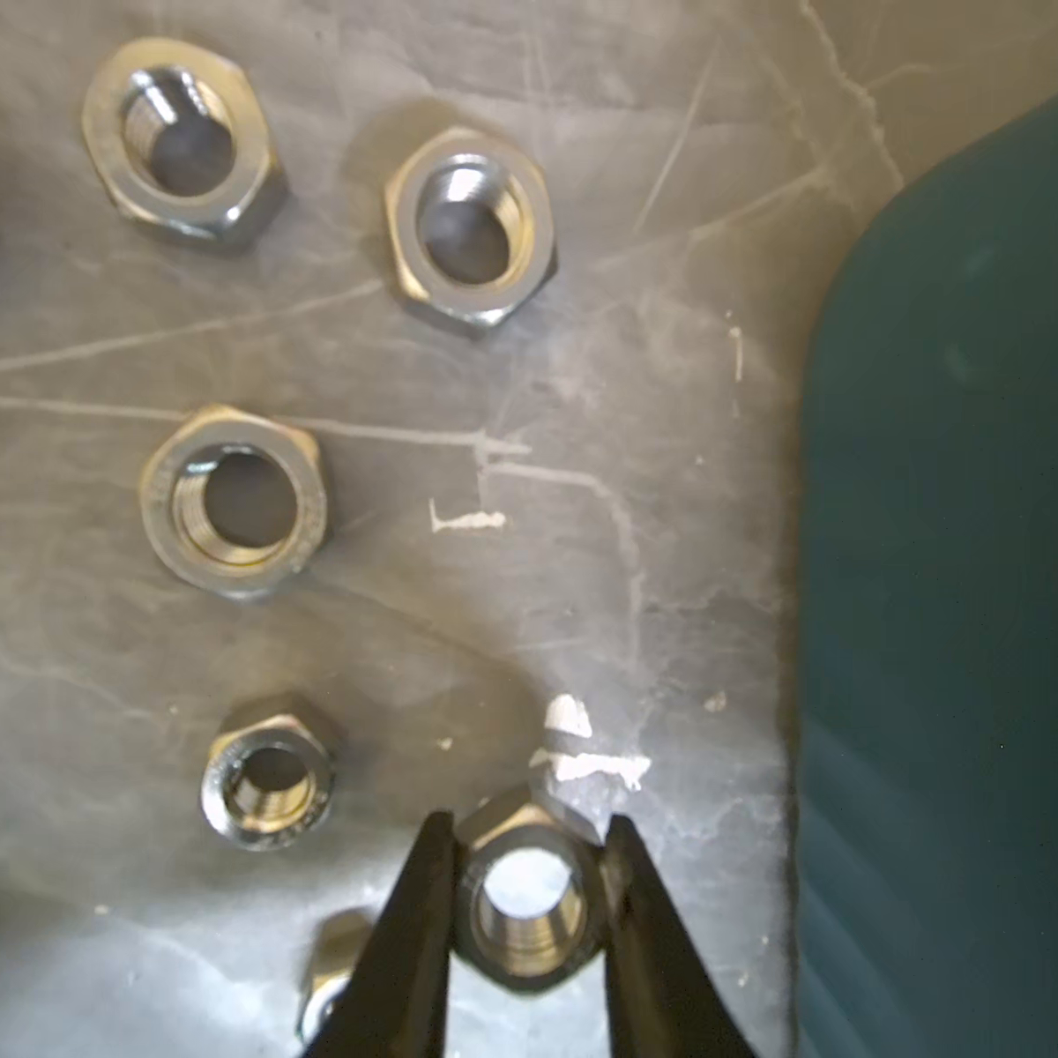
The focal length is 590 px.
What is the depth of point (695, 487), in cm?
10.9
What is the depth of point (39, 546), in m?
0.09
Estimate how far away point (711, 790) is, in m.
0.12
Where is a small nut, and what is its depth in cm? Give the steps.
Position in the image: (470, 174)
Edges: (393, 243), (552, 214)
Apparent span = sqrt((552 - 393)^2 + (243 - 214)^2) = 162 px
True span: about 2.4 cm
Distance from the camera = focal length * true span / apparent span = 590 * 2.4 / 162 = 8.7 cm
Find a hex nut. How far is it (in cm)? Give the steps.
Position in the image: (234, 570)
Edges: (206, 589), (261, 418)
Apparent span = sqrt((261 - 206)^2 + (589 - 418)^2) = 180 px
True span: about 2.4 cm
Distance from the camera = focal length * true span / apparent span = 590 * 2.4 / 180 = 7.9 cm
